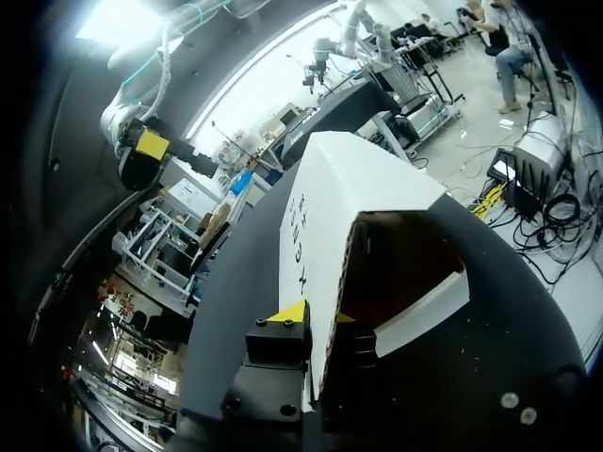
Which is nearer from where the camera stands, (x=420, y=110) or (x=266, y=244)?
(x=266, y=244)

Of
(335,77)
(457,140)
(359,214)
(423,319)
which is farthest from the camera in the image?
(335,77)

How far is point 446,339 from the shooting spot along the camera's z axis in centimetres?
9.3

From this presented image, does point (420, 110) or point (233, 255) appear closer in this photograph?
point (233, 255)

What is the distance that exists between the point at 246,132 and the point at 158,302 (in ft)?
13.354

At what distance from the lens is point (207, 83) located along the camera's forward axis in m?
3.021

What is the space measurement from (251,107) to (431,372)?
16.567 ft

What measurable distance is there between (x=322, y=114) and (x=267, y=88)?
3789 millimetres

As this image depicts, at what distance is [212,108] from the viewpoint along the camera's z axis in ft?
12.125

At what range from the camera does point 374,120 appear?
1078 mm

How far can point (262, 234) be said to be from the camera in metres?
0.484

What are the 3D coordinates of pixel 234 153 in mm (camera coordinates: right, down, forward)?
(-1886, -1963, 4397)

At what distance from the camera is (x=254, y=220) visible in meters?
0.627

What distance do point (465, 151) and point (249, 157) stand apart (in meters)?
4.494

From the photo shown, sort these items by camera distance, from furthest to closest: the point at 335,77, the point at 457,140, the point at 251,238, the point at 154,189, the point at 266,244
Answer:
1. the point at 154,189
2. the point at 335,77
3. the point at 457,140
4. the point at 251,238
5. the point at 266,244

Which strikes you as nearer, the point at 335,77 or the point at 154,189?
the point at 335,77

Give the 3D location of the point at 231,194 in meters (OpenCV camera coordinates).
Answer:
(-0.807, -0.395, 1.896)

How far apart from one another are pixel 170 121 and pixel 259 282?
514.8 cm

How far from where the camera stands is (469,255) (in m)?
0.110

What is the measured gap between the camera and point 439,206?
0.503 feet

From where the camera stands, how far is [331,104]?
111.6cm

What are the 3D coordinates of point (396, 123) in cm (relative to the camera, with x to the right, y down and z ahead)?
(72.6, -92.5, 138.3)

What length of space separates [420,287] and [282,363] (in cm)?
10.4
